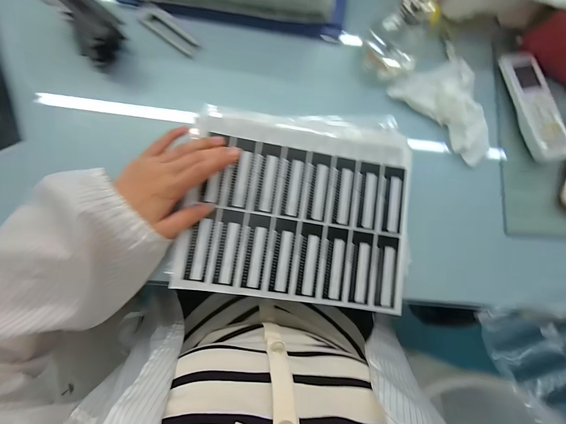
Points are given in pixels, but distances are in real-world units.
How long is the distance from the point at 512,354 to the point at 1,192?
739 mm

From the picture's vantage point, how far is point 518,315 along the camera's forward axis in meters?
0.354

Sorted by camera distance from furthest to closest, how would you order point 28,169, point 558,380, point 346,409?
1. point 28,169
2. point 558,380
3. point 346,409

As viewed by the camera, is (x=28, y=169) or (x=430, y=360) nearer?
(x=28, y=169)

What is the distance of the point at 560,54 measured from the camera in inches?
15.44

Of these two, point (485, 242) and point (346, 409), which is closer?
point (346, 409)

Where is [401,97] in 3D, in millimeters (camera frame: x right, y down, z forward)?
(165, -161, 380)

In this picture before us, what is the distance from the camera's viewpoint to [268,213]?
328 mm

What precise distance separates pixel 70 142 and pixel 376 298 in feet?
1.932

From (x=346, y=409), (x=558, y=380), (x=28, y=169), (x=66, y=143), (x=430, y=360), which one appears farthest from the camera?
(x=430, y=360)

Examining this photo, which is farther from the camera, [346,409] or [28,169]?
[28,169]

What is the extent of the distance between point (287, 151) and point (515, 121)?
338 millimetres

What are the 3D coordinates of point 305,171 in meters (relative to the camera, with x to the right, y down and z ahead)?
(0.028, -0.050, 0.340)

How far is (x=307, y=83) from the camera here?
0.474 metres

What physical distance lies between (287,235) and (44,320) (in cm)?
24.7

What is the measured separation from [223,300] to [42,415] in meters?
0.231

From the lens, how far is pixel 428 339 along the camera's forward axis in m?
0.653

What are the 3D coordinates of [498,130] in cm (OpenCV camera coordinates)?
(32.5, -12.4, 41.0)

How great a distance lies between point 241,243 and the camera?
0.320 meters

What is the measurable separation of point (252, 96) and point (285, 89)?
0.061 m

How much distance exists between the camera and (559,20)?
36.8cm

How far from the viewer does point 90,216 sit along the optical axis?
25.1cm

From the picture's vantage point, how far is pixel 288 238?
327mm
